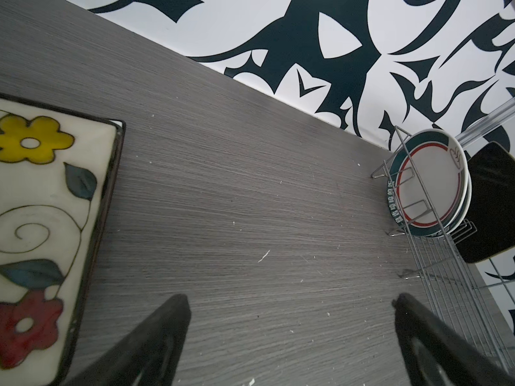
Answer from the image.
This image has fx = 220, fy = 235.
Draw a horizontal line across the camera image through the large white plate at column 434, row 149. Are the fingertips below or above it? In the camera image, the fingertips are below the large white plate at column 434, row 149.
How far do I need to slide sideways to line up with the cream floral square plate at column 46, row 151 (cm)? 21 cm left, approximately.
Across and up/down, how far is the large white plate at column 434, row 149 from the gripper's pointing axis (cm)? Shift 29 cm right and 4 cm down.
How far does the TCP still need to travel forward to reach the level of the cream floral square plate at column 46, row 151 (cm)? Looks like 13 cm.
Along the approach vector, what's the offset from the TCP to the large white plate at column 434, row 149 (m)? Around 0.34 m to go.
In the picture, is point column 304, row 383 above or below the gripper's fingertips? Point column 304, row 383 appears below the gripper's fingertips in the picture.
